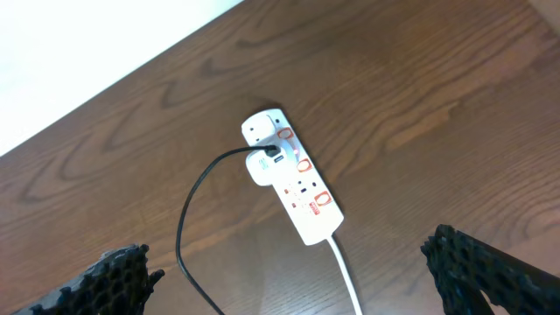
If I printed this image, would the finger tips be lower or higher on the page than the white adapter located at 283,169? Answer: Lower.
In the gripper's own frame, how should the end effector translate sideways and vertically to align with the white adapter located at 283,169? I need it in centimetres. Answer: Right 0.6 cm; down 10.4 cm.
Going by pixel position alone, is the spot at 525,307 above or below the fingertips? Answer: Below.
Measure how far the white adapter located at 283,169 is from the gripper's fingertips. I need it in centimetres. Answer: Around 29.0 cm.
